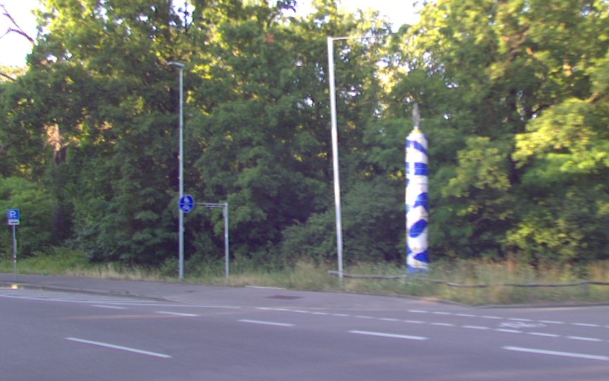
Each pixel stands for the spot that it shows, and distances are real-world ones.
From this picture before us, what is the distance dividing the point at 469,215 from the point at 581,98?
5.55 m

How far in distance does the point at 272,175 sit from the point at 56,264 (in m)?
16.6

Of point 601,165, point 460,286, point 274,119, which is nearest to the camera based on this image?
point 460,286

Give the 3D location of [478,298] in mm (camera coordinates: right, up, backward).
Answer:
(4617, -2771, -15828)

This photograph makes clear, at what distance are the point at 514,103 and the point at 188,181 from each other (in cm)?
1477

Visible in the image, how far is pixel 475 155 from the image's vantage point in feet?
64.9

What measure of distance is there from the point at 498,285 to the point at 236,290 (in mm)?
9116

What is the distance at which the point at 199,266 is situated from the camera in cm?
2762

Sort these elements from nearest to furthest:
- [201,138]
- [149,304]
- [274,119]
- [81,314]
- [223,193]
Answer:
[81,314], [149,304], [274,119], [223,193], [201,138]

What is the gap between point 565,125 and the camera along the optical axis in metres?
20.3

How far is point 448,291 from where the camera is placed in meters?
16.2

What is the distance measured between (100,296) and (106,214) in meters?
8.68

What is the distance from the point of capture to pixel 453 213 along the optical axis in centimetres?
2022

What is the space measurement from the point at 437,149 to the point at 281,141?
7440 mm

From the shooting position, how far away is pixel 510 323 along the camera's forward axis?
12288 millimetres

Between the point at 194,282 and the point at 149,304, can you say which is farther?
the point at 194,282

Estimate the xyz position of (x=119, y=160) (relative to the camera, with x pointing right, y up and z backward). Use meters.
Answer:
(-8.14, 1.25, -27.46)

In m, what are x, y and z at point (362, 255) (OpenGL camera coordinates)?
(2.11, -2.30, -22.25)

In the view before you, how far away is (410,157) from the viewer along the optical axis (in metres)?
19.8

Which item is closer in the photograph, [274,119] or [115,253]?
[274,119]

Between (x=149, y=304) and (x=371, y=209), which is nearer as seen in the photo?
(x=149, y=304)

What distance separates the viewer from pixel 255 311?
15.5 meters

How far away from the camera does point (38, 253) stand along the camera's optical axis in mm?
40197
